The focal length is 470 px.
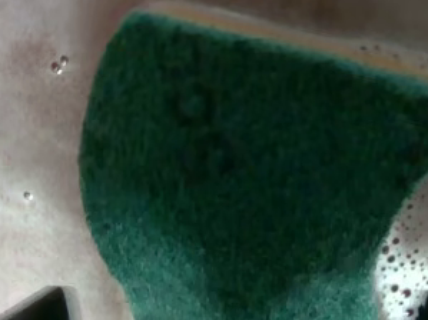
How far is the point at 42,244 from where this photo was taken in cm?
11.8

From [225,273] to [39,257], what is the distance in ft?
0.18

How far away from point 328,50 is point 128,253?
60 mm

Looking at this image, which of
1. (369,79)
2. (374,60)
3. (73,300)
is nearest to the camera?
(369,79)

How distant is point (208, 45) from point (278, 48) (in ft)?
0.04

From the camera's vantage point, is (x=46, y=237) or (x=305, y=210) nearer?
(x=305, y=210)

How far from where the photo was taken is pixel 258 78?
0.08 meters

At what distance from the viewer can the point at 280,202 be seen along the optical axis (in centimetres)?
8.4

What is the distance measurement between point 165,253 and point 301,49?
0.05m

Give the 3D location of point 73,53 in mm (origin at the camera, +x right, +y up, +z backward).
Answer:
(-31, 24, -105)

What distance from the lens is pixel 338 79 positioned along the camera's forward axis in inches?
3.10

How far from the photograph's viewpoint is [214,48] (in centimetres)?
7.9

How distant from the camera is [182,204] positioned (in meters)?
0.09

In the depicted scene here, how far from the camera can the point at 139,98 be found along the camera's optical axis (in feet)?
0.27

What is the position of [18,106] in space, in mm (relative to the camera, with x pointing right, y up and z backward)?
(-45, 12, -109)

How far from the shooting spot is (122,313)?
12.0 centimetres

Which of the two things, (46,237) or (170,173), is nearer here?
(170,173)
